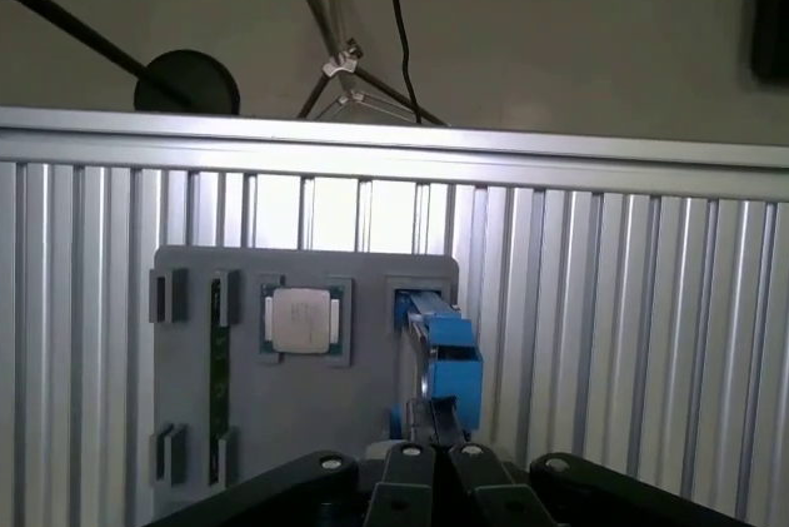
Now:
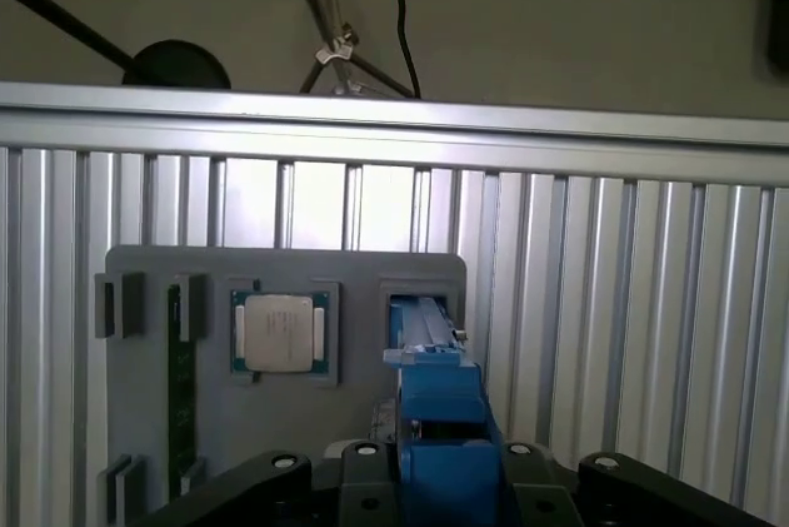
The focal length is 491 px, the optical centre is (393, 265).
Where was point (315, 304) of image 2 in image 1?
[332, 297]
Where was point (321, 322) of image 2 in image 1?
[337, 311]
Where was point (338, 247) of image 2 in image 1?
[351, 248]
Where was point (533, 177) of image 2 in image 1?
[516, 190]
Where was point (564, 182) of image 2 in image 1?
[542, 194]
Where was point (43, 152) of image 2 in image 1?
[102, 169]
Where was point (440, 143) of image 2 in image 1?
[438, 162]
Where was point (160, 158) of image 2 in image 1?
[202, 174]
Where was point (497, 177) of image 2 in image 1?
[485, 190]
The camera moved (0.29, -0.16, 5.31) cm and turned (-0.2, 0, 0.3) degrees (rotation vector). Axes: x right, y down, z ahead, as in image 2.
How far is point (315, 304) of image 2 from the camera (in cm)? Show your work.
In image 1: (332, 297)
Lens distortion: small
With the camera's turn undone = (332, 297) rotated by (0.2, 0, -0.3) degrees = (332, 296)
Disparity in x = 332 - 315 = 17 px
Pixels from centre = 332 - 393 = -61 px
Depth = (focal length * move right - pixels from centre * move ahead) / disparity = (491 * 0.29 - (-61) * 5.31) / 17 = (142.39 - (-323.91)) / 17 = 466.3 / 17 = 27.4 cm
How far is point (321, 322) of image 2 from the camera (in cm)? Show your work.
In image 1: (337, 311)
Lens distortion: small
With the camera's turn undone = (337, 311) rotated by (0.2, 0, -0.3) degrees = (337, 310)
Disparity in x = 337 - 321 = 16 px
Pixels from centre = 337 - 393 = -56 px
Depth = (focal length * move right - pixels from centre * move ahead) / disparity = (491 * 0.29 - (-56) * 5.31) / 16 = (142.39 - (-297.36)) / 16 = 439.75 / 16 = 27.5 cm
